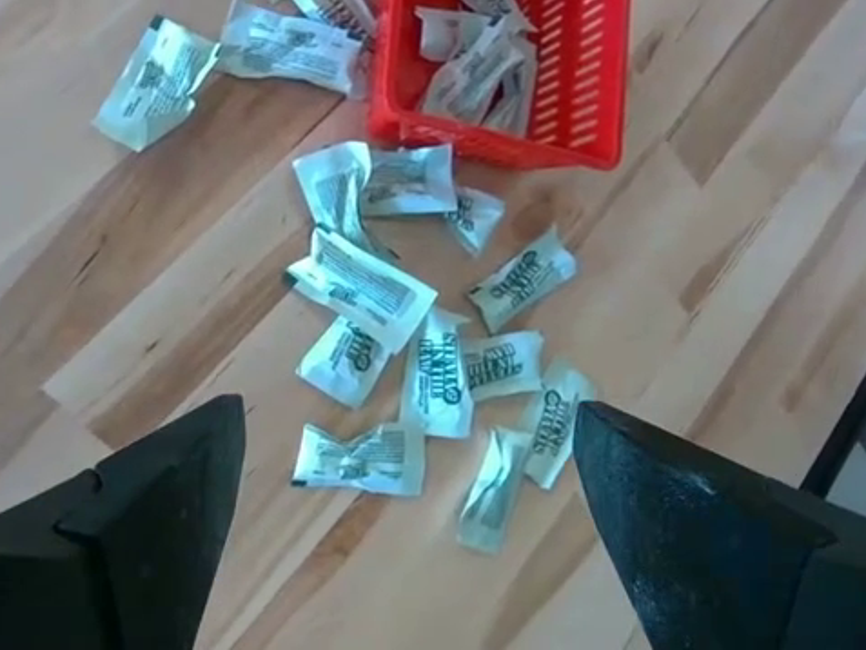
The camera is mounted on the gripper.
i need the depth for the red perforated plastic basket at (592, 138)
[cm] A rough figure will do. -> ~27 centimeters
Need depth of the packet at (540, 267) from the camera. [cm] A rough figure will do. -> ~30 centimeters
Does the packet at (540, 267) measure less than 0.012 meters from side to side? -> No
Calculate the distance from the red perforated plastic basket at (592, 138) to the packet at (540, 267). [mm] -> ~68 millimeters
